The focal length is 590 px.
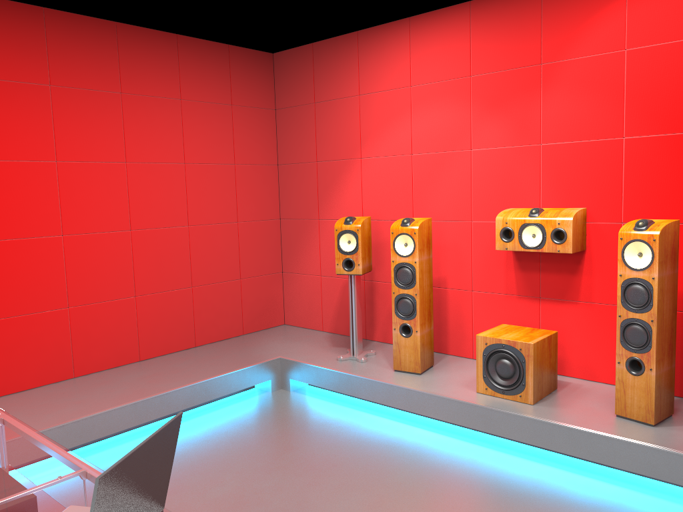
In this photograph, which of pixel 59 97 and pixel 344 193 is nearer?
pixel 59 97

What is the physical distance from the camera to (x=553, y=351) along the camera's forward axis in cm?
354

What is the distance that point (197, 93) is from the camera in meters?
4.77

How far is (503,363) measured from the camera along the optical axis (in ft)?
11.3

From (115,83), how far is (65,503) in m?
3.41

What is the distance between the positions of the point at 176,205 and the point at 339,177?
53.1 inches

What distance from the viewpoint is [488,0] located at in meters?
3.93

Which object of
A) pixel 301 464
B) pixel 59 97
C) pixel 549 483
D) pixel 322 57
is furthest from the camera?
pixel 322 57

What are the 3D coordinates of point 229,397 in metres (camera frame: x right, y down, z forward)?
(-0.83, 1.05, 4.39)

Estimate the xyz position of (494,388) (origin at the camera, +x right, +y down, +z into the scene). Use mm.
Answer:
(907, 784, 3504)

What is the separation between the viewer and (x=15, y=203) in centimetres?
380

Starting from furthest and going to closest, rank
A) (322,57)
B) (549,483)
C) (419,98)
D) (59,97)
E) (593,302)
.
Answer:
(322,57)
(419,98)
(59,97)
(593,302)
(549,483)

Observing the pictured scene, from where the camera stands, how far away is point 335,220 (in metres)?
5.05

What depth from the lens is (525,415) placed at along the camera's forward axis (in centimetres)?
320

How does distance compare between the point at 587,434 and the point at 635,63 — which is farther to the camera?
the point at 635,63

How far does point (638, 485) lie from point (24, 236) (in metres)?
3.86

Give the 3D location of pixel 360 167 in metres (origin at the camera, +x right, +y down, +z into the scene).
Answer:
(0.15, -0.72, 4.80)

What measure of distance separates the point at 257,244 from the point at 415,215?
156 centimetres

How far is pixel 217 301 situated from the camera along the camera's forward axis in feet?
16.5

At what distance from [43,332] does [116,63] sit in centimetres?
196

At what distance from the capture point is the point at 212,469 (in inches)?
127

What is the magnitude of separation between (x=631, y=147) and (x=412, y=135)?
5.09ft

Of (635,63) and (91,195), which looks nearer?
(635,63)
